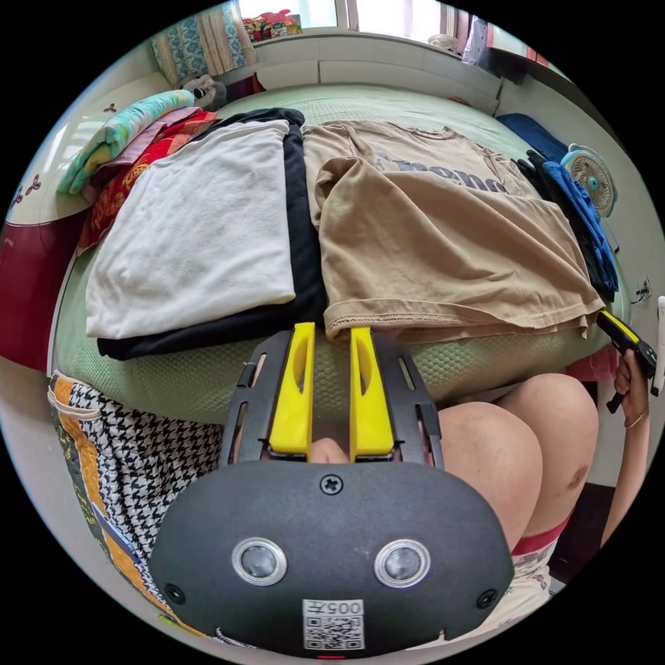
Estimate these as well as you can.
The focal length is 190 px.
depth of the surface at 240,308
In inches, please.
Roughly 7 in

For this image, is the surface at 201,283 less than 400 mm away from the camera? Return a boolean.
True

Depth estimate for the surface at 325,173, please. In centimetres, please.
Roughly 19 cm

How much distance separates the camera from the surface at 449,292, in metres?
Roughly 0.20 m

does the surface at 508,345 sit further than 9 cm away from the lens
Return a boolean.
True

